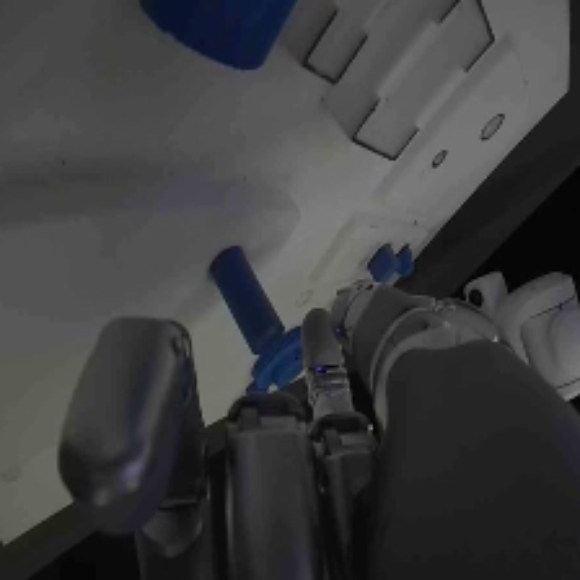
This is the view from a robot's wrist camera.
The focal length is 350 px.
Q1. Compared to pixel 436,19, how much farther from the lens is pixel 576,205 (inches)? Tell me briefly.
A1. About 32.4 in further away.

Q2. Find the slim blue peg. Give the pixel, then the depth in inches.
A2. 249,309, 5.9 in

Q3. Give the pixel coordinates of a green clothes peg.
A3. This photo doesn't show any green clothes peg.

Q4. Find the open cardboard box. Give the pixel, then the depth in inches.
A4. I can't find the open cardboard box in this picture.

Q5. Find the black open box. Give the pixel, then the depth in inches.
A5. I can't find the black open box in this picture.

